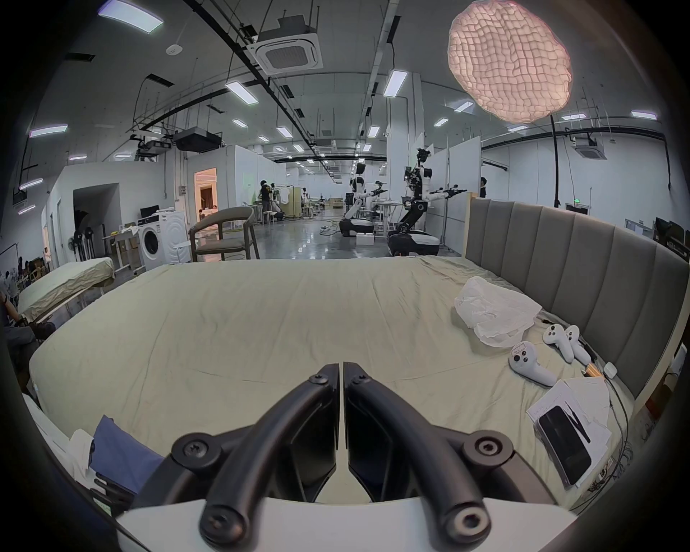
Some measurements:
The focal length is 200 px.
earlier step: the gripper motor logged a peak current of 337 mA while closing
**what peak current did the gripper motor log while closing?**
it logged a peak current of 337 mA.

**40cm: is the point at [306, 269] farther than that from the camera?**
yes

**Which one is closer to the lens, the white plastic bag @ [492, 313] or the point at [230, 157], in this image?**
white plastic bag @ [492, 313]

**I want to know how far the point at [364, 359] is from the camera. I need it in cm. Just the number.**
38.8

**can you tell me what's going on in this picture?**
a black two-fingered gripper is held over a bed in a large indoor workspace, with robots, a chair and a washing machine in the background.

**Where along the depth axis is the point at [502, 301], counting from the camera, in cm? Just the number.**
45.6

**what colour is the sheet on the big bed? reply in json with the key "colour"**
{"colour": "pale green"}

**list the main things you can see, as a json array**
["bed", "headboard", "plastic bag", "white controllers", "phone-like black device", "chair", "washing machine", "robots", "ceiling lights", "lamp", "gripper"]

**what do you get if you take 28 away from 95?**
taking 28 away from 95 leaves 67.

